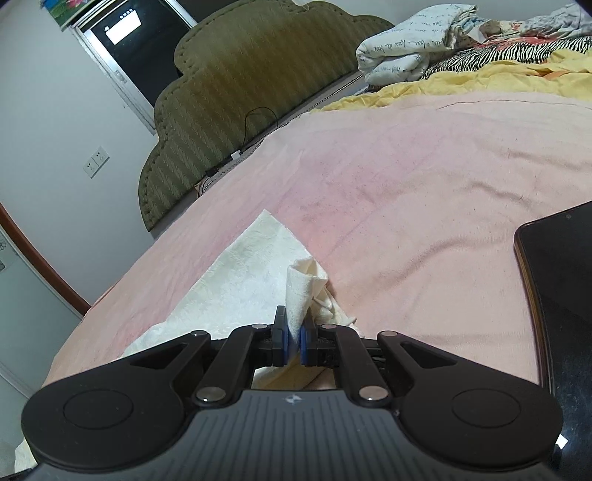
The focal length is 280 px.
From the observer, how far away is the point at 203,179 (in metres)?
1.498

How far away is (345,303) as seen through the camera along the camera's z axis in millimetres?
174

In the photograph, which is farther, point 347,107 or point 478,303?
point 347,107

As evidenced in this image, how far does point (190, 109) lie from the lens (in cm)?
134.4

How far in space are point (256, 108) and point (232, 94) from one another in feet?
0.535

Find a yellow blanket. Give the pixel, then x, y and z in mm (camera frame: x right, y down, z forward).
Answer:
(481, 81), at (298, -269, 306)

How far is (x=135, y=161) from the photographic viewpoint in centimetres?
138.7

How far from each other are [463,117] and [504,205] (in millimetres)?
162

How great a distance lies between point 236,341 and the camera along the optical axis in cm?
8.7

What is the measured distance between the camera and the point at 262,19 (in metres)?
1.245

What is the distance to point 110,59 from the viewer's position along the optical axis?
112.2 centimetres

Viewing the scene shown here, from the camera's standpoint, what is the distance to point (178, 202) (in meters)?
1.529

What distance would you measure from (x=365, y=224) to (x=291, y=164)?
0.295 metres

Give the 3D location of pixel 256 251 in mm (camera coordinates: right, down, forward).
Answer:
(-34, 0, 246)

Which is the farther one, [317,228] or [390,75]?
[390,75]

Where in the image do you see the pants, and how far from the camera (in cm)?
[241,274], 23.4 cm

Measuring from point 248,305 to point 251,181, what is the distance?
1.292ft

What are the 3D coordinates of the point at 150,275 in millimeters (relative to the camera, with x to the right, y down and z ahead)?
(-308, 52, 535)

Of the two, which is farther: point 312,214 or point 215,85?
point 215,85
